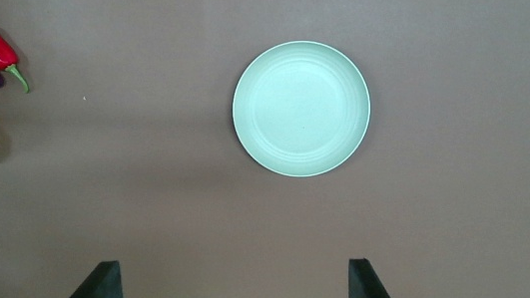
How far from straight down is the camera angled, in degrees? About 13 deg
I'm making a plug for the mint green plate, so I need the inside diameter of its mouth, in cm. About 20.5 cm
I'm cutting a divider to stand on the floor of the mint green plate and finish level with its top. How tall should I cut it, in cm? About 1.5 cm
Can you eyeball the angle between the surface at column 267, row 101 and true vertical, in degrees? About 87 deg
